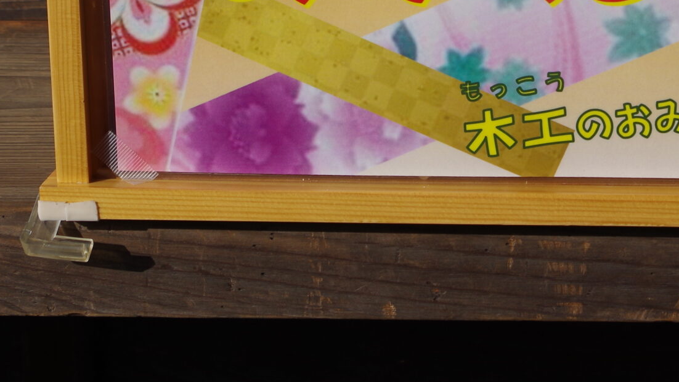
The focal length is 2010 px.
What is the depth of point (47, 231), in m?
0.753
